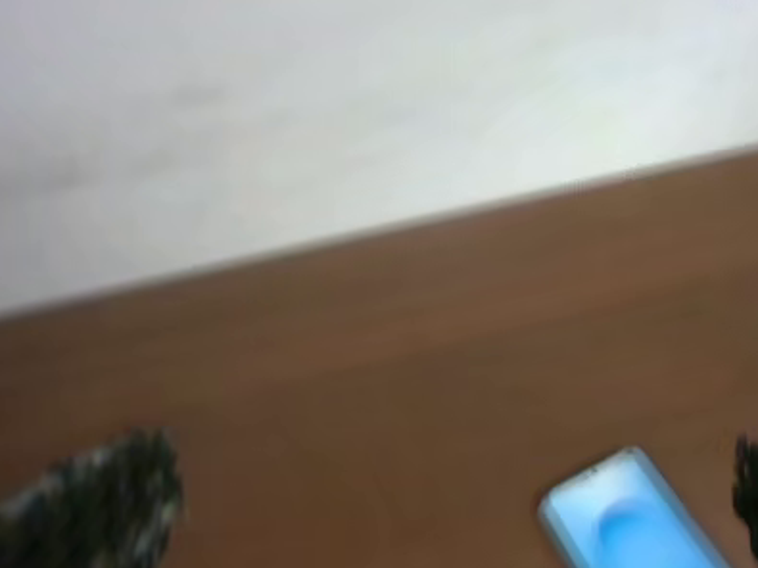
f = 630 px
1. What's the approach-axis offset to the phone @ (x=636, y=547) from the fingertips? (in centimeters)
18.6 cm.
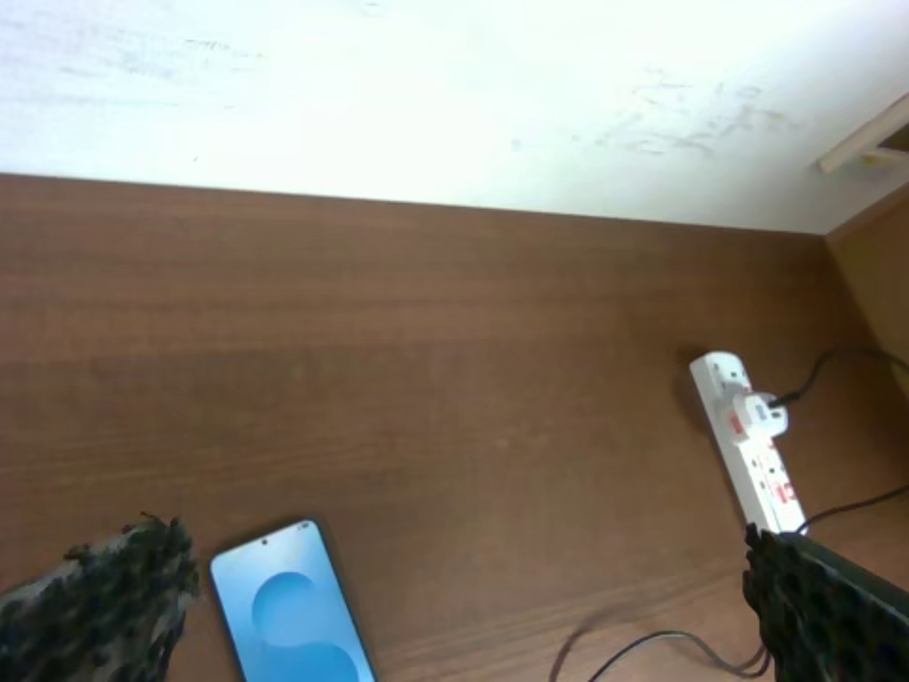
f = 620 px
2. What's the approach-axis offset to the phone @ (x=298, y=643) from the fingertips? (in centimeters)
19.6 cm.
